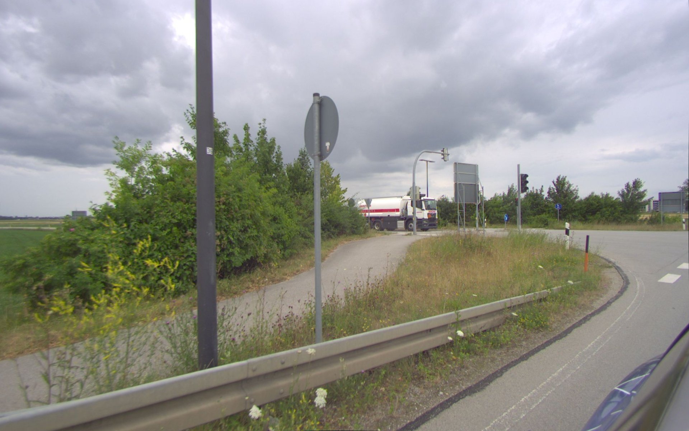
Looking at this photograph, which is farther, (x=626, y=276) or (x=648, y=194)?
(x=648, y=194)

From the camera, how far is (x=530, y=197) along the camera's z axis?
47.5 metres

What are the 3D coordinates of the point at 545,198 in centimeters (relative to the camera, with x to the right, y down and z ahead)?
(2694, -163, 4677)

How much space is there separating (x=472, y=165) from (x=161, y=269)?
1628cm

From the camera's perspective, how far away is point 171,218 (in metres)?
6.84

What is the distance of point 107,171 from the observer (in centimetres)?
816

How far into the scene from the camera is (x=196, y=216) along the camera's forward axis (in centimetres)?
735

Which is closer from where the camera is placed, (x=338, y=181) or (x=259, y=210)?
(x=259, y=210)

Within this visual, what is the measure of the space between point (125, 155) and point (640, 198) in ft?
182

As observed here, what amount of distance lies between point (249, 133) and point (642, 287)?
1362cm

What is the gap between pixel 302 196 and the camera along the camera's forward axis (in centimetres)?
1876

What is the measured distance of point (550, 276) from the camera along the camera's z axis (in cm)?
740

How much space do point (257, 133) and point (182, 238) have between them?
8654 millimetres

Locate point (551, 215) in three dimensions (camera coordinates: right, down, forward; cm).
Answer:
(2653, 46, 4462)

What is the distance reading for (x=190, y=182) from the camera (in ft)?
25.7

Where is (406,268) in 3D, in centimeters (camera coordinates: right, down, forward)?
(165, 137, 883)

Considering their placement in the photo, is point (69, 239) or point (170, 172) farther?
point (170, 172)

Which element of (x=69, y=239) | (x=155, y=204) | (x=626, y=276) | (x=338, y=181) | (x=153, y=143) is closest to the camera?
(x=69, y=239)

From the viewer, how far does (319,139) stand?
3.40 meters

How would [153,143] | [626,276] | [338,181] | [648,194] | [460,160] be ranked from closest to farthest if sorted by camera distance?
[626,276] < [153,143] < [460,160] < [338,181] < [648,194]

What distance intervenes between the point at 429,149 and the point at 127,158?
70.1 feet

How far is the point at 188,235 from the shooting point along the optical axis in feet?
23.3

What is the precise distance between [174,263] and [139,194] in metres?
1.83
